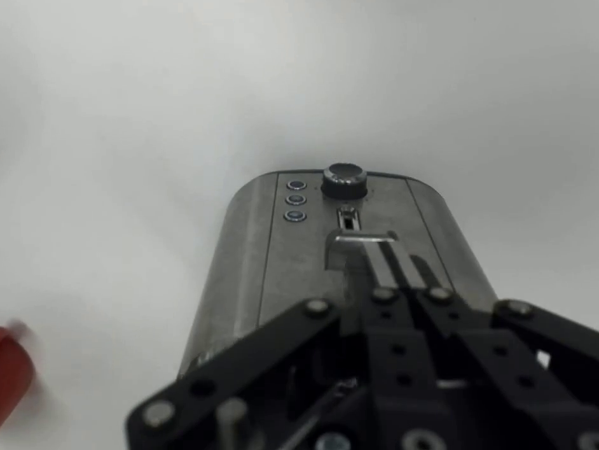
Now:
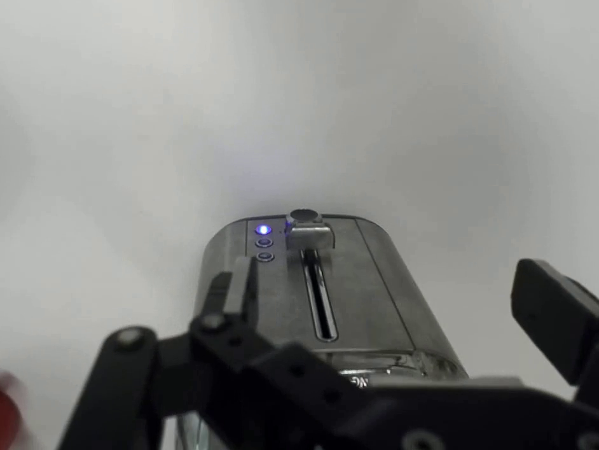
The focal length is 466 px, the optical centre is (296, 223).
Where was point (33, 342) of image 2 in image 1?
[45, 293]
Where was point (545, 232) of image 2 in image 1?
out of view
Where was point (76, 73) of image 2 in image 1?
out of view
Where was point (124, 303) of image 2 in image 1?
[140, 259]
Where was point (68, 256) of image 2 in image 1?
[81, 203]
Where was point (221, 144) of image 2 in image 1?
[253, 84]
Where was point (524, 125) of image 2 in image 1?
out of view
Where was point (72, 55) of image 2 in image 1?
out of view
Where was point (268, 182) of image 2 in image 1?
[304, 132]
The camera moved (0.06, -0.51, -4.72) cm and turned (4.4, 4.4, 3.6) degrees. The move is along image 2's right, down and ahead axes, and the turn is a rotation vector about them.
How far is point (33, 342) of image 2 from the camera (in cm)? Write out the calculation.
Match in image 1: (45, 293)
Lens distortion: small
Corrected for the turn = (45, 293) rotated by (-4.4, -4.4, -3.6) degrees = (-1, 352)
Shift in x = -1 − 33 = -34 px
Pixels from centre = -1 − 296 = -297 px
Depth = (focal length × move right − pixels from centre × move ahead) ÷ shift = (466 × 0.06 − (-297) × (-4.72)) ÷ (-34) = (27.96 − 1401.84) ÷ (-34) = -1373.88 ÷ (-34) = 40.4 cm
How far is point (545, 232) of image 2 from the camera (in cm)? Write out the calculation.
Match in image 1: out of view, so can't triangulate
Depth ≈ 39.5 cm
